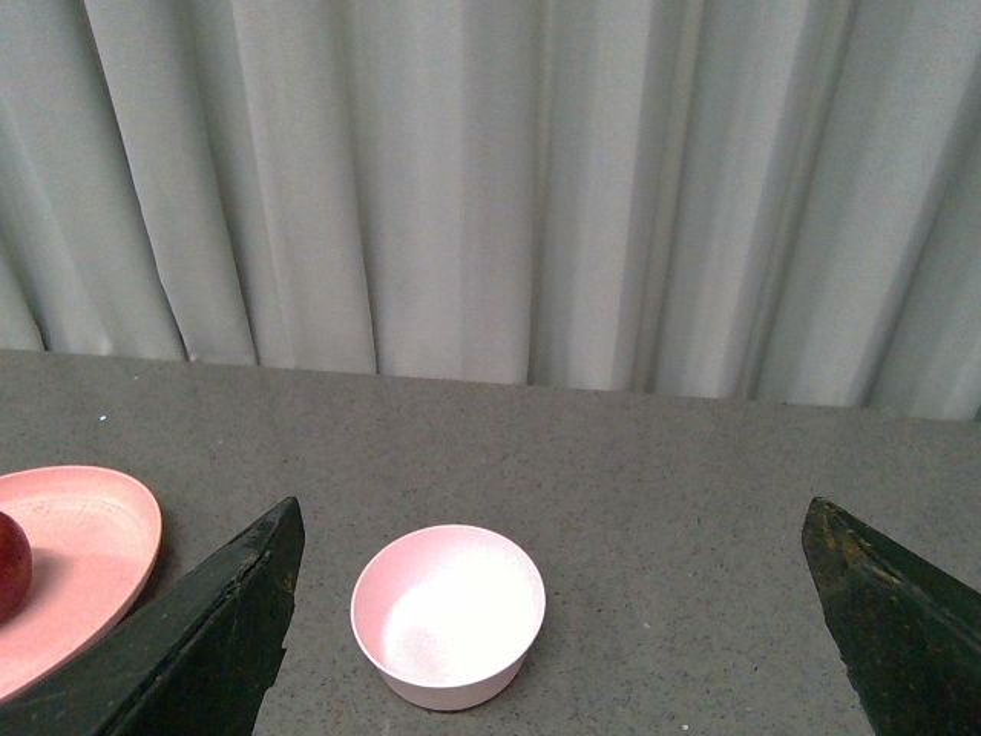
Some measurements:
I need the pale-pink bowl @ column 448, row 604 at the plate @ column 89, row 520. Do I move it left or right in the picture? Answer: Left
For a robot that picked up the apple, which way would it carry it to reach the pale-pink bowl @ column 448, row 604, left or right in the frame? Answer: Right
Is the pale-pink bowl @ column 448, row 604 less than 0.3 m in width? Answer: Yes
